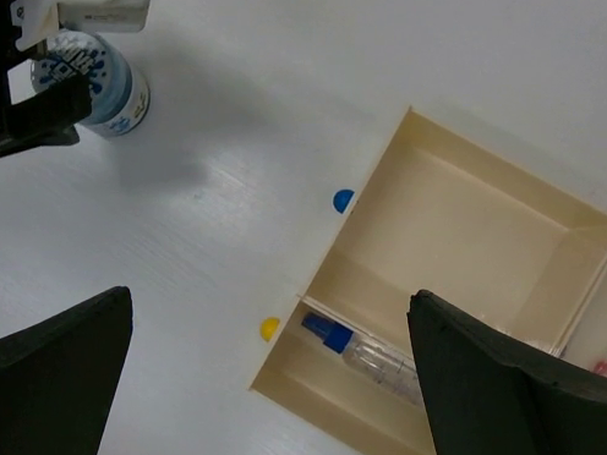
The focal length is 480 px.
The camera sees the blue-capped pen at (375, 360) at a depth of 37.6 cm.
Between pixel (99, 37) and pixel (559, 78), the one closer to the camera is pixel (99, 37).
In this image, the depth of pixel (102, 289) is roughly 40.1 cm.
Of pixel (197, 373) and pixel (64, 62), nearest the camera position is pixel (64, 62).
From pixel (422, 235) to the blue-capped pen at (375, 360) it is 10.6 cm.
